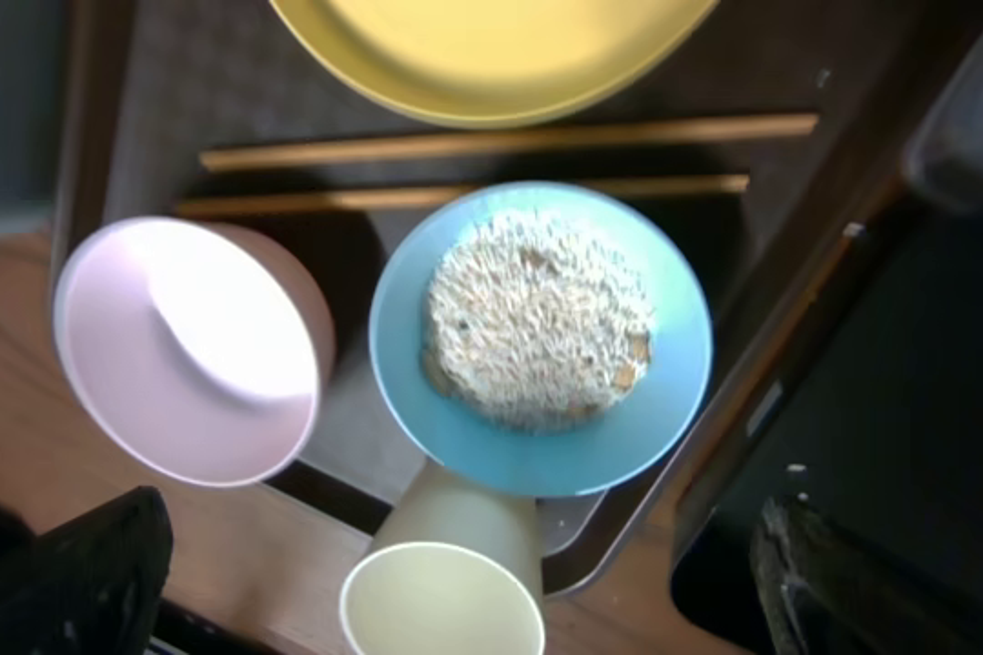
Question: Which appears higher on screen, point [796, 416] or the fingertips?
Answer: point [796, 416]

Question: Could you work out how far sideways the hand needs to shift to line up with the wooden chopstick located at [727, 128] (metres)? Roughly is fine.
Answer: right: 0.10

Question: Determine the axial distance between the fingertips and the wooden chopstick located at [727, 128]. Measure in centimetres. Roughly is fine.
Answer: 15

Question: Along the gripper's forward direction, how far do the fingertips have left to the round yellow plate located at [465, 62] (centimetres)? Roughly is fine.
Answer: 17

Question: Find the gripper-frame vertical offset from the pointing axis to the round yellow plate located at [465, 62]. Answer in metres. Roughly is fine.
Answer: up: 0.07

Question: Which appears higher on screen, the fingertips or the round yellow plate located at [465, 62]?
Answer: the round yellow plate located at [465, 62]

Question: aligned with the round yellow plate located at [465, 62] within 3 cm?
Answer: no

